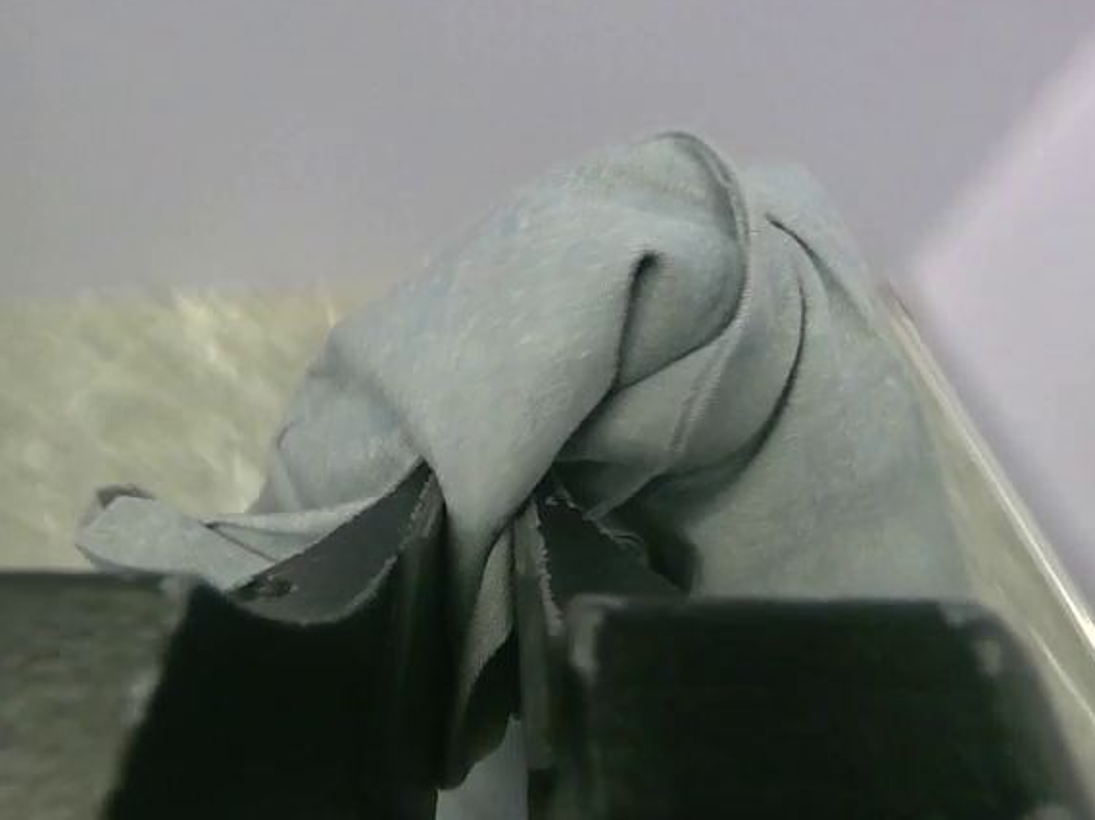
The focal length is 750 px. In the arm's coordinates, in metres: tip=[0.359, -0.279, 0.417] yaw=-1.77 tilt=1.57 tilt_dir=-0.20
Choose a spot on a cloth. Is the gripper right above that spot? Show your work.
Cloth: at (659, 329)
Where the gripper would land: (487, 453)
Offset right in the picture ≈ 0.021 m
Offset up in the picture ≈ 0.001 m
Picture right, in the arm's axes = (cos(yaw), sin(yaw)) = (cos(-1.77), sin(-1.77)) = (-0.198, -0.980)
Picture up, in the arm's axes = (-sin(yaw), cos(yaw)) = (0.980, -0.198)
Move = offset right * picture right + offset up * picture up = 0.021 * (-0.198, -0.980) + 0.001 * (0.980, -0.198) = (-0.003, -0.021) m
Goal = tip + move = (0.359, -0.279) + (-0.003, -0.021) = (0.356, -0.300) m
Distance to move = sqrt((-0.003)^2 + (-0.021)^2) = 0.021 m
Lined up (within 0.02 m)? 0.021 >= 0.02, so no
